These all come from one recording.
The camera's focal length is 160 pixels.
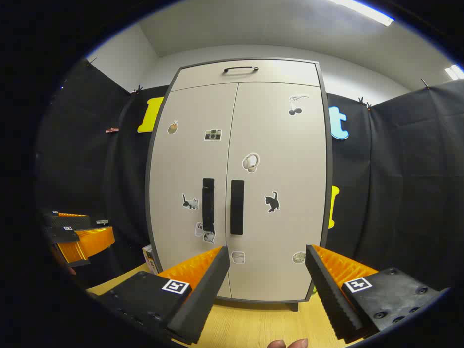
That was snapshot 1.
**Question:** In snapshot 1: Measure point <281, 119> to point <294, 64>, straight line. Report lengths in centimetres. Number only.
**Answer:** 24.6

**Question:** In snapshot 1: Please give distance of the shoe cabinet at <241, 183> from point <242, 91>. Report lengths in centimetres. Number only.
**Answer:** 29.2

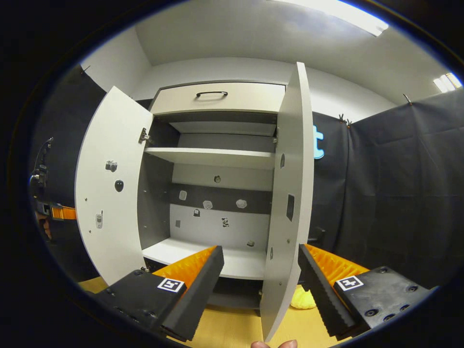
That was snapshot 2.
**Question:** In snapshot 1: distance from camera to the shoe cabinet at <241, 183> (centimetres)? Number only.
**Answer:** 34.6

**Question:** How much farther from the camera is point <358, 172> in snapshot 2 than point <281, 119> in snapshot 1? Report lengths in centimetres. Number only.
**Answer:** 39.5

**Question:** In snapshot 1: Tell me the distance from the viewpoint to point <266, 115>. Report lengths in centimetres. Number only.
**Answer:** 36.9

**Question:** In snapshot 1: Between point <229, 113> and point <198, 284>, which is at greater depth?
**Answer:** point <229, 113>

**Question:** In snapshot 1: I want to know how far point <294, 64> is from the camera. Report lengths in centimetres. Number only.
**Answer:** 35.8

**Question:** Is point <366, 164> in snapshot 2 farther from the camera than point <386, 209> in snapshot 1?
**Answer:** yes

